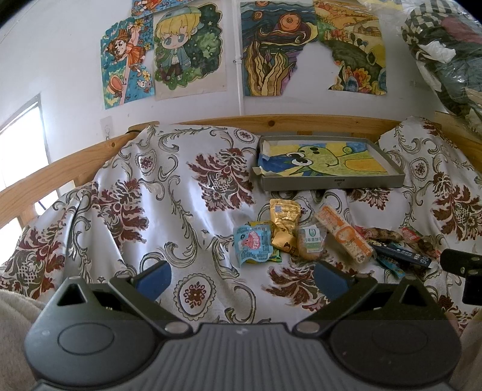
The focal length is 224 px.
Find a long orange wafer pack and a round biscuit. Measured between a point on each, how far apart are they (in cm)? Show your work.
Long orange wafer pack: at (344, 233), depth ≈ 35.1 cm
Round biscuit: at (310, 247), depth ≈ 35.3 cm
Gap in the image plane ≈ 6.3 cm
Depth gap = 35.3 - 35.1 = 0.2 cm
Straight-line distance = √(gap in the image plane² + depth gap²) = √(6.3² + 0.2²) = 6.3 cm
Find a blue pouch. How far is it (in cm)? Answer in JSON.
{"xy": [252, 245], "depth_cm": 36.6}
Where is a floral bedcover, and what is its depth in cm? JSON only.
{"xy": [168, 192], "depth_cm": 42.4}
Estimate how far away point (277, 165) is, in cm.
57.3
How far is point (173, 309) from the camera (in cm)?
25.5
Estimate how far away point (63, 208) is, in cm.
30.5
